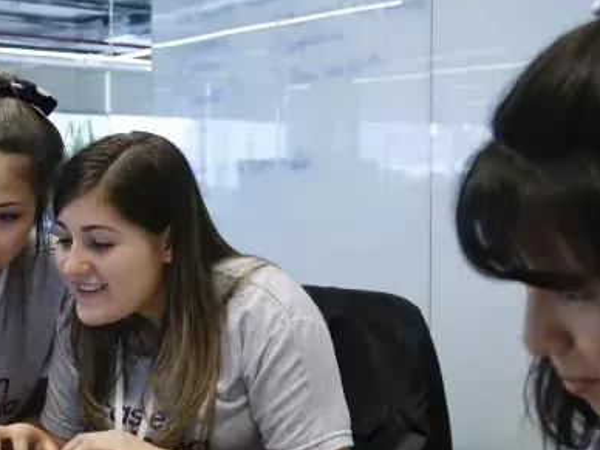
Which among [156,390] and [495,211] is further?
[156,390]

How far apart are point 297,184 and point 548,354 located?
194 cm

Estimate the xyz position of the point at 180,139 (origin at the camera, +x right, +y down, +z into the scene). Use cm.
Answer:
(-42, -29, 330)

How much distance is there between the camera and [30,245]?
190 centimetres

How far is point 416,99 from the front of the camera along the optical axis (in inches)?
92.7

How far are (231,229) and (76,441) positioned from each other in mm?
1620

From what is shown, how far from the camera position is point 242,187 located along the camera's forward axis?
3003 mm

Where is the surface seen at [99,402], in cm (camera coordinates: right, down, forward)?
(-36, 32, 171)

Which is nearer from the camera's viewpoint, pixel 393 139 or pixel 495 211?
pixel 495 211

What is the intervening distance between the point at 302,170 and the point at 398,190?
0.40 metres

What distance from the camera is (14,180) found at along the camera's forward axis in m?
1.78

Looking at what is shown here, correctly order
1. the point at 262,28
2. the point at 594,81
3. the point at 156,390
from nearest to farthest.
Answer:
the point at 594,81 → the point at 156,390 → the point at 262,28

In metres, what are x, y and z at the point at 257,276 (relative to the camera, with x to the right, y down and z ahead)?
(-0.08, 0.09, 1.72)

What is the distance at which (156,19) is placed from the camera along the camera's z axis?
3.45 m

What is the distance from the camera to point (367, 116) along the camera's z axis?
249cm

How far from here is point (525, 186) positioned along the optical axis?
748mm

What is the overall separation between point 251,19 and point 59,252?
1422 millimetres

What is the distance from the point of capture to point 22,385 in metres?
1.88

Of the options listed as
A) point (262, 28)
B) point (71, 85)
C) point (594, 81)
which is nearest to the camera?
point (594, 81)

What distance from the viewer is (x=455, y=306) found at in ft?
7.46

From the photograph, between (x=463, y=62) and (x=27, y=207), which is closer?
(x=27, y=207)

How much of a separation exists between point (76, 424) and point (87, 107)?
6.57 m

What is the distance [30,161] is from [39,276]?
9.5 inches
